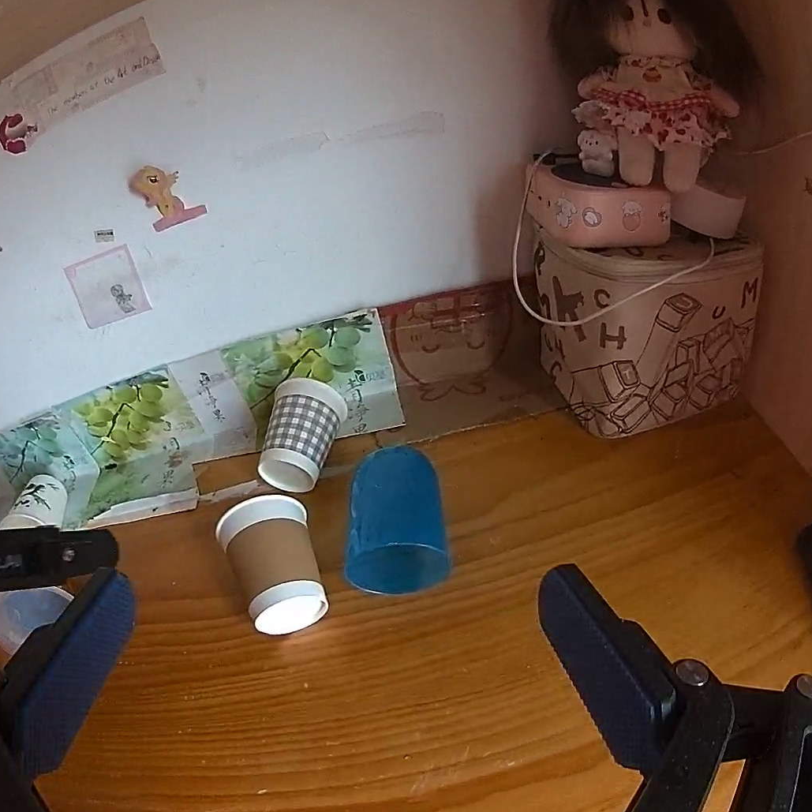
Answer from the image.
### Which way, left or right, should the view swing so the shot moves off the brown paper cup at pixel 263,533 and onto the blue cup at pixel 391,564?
right

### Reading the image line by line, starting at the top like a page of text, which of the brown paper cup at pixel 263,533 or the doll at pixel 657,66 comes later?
the brown paper cup

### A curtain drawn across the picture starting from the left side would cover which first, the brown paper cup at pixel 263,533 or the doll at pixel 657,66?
the brown paper cup

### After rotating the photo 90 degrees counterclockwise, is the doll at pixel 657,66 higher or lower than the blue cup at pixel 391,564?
higher

